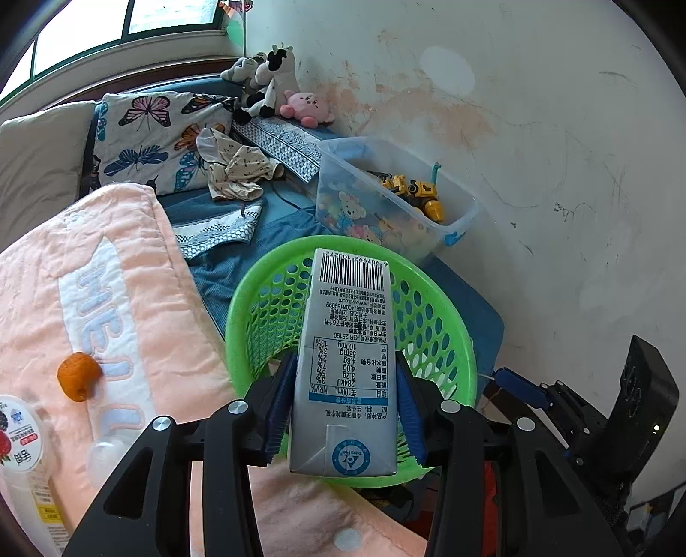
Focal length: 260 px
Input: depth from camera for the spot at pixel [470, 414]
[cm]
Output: 7 centimeters
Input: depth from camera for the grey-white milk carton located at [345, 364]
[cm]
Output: 10 centimeters
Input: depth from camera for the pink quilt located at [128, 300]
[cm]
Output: 20 centimeters
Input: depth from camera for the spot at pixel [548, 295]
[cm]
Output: 64 centimeters
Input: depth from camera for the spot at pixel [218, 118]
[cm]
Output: 80 centimeters
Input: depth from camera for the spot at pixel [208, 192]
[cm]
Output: 76 centimeters
